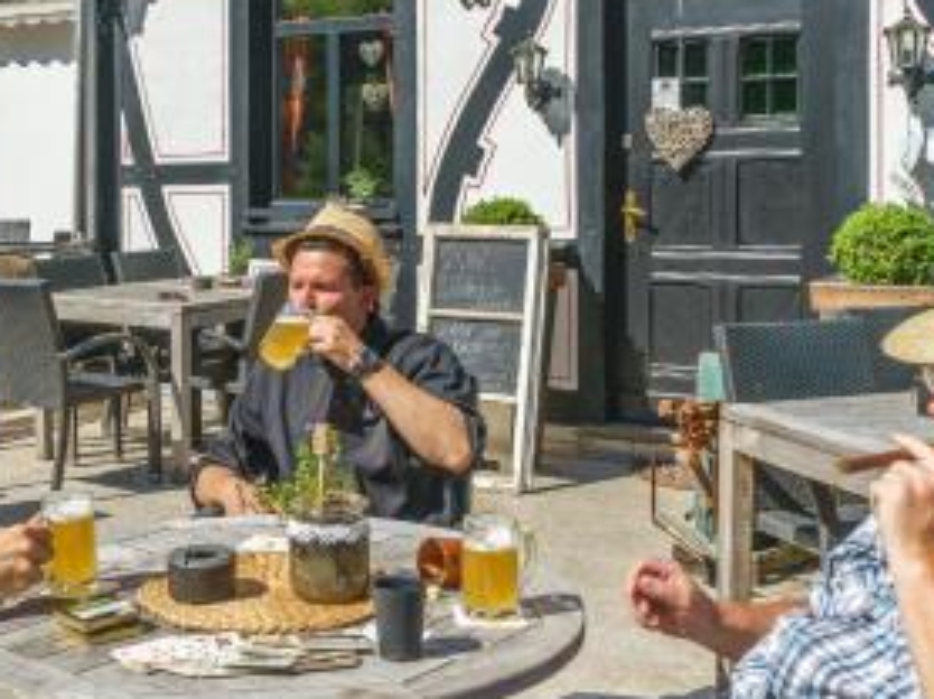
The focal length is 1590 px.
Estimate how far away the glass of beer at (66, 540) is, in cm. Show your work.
Opposite edges: (68, 494), (73, 598)
Physical size ≈ 16.5 cm
Size in the image = √((73 - 68)² + (598 - 494)²) = 104 px
Depth = focal length · physical size / size in the image = 1590 · 16.5 / 104 = 252.3 cm
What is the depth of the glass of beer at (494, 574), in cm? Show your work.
Opposite edges: (496, 515), (491, 620)
Physical size ≈ 16.0 cm
Size in the image = √((496 - 491)² + (620 - 515)²) = 105 px
Depth = focal length · physical size / size in the image = 1590 · 16.0 / 105 = 242.3 cm
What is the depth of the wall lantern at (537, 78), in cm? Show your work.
Opposite edges: (518, 43), (550, 102)
Physical size ≈ 34.9 cm
Size in the image = √((550 - 518)² + (102 - 43)²) = 67 px
Depth = focal length · physical size / size in the image = 1590 · 34.9 / 67 = 828.2 cm
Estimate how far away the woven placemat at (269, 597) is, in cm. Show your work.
Opposite edges: (135, 600), (371, 600)
Physical size ≈ 35.9 cm
Size in the image = 371 - 135 = 236 px
Depth = focal length · physical size / size in the image = 1590 · 35.9 / 236 = 241.9 cm
